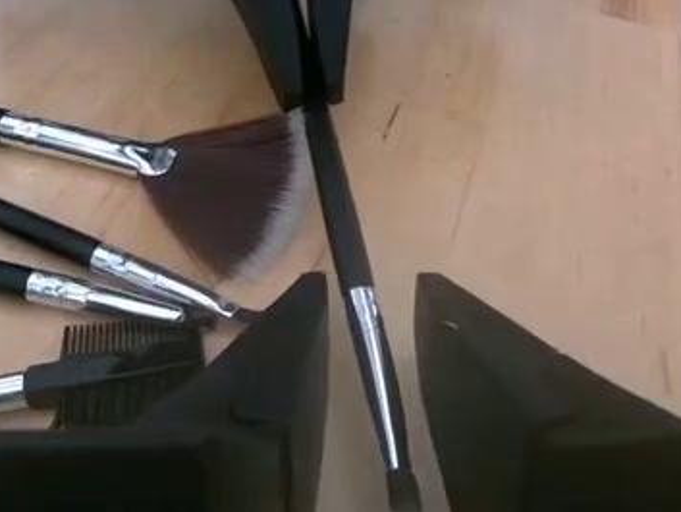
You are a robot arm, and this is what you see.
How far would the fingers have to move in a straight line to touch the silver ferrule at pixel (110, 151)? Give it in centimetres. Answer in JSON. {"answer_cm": 7.3}
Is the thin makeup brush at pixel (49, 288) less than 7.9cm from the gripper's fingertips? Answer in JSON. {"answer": true}
